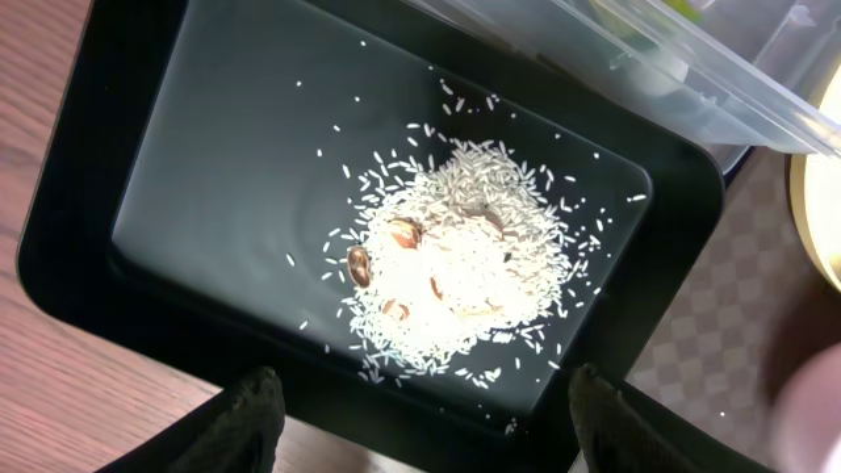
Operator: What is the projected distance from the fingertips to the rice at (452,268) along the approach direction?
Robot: 11.4 centimetres
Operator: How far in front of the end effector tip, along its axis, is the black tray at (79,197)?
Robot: 11.5 centimetres
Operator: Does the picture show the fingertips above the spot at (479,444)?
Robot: yes
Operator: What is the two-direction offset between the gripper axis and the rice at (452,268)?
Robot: right: 1.5 centimetres, down: 3.6 centimetres
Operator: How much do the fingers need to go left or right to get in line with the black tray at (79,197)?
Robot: left: 16.1 centimetres
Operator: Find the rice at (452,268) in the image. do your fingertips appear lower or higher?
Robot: lower
